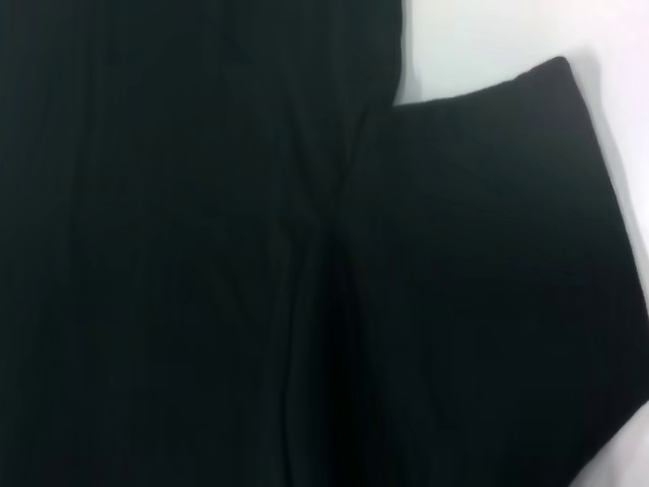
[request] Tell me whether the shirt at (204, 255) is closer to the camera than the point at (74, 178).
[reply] Yes.
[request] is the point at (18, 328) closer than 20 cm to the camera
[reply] No.
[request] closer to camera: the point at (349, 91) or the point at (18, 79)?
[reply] The point at (349, 91).
